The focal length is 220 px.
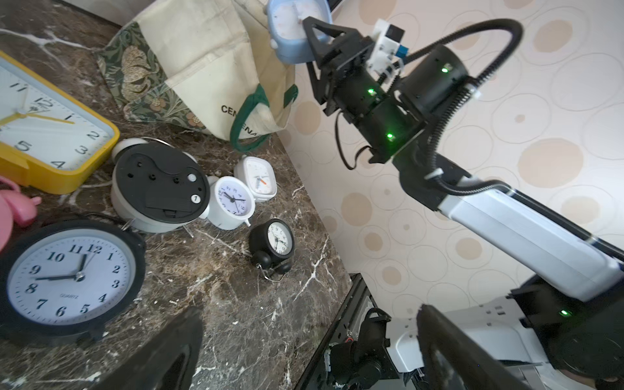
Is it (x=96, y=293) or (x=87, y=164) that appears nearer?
(x=96, y=293)

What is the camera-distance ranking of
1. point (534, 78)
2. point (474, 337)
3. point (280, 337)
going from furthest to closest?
point (534, 78), point (280, 337), point (474, 337)

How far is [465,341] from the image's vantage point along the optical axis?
7.3 centimetres

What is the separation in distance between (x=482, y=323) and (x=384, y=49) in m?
0.388

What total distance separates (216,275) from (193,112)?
26.3cm

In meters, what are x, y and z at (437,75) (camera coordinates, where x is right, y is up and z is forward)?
(0.143, 0.125, 0.244)

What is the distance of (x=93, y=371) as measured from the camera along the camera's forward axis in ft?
0.700

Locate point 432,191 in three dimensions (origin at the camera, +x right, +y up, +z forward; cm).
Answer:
(14.9, 0.4, 26.3)

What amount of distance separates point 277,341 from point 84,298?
0.277 metres

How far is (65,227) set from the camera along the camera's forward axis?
8.47 inches

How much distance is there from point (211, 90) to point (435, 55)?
1.094 feet

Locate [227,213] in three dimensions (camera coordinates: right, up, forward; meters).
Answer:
(-0.139, -0.029, 0.372)

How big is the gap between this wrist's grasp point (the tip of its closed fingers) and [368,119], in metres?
0.250

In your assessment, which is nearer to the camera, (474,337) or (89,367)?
(89,367)

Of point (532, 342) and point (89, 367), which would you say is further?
point (532, 342)

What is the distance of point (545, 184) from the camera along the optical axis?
0.500 meters

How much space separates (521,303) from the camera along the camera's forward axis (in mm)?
295

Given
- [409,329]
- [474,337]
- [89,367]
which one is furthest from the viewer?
[409,329]

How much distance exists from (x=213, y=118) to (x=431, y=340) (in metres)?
0.429

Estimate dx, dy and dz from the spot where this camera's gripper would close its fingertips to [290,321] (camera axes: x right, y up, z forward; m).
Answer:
(-0.037, -0.180, 0.328)

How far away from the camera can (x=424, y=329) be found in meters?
0.090

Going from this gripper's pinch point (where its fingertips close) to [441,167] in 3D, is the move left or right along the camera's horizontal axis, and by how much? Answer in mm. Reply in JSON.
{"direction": "right", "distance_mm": 157}

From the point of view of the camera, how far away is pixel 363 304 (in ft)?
2.151

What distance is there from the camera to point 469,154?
0.557m

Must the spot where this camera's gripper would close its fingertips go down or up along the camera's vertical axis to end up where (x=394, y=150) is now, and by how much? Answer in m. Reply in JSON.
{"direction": "up", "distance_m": 0.103}

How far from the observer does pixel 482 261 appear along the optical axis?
0.575 metres

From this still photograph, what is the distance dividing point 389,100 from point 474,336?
32.3 centimetres
